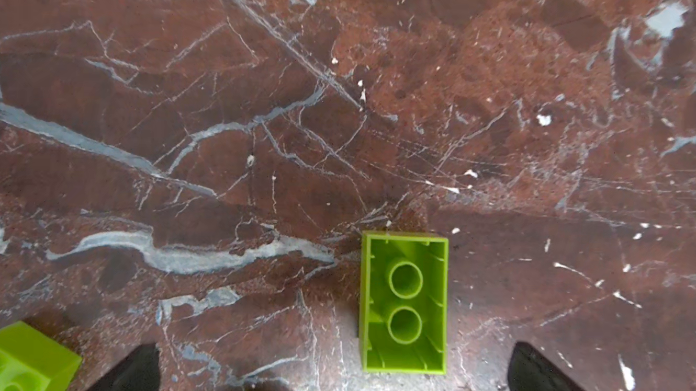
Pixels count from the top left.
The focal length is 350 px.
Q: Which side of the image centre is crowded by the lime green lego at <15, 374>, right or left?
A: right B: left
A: B
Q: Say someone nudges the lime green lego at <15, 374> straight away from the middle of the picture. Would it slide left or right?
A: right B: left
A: B
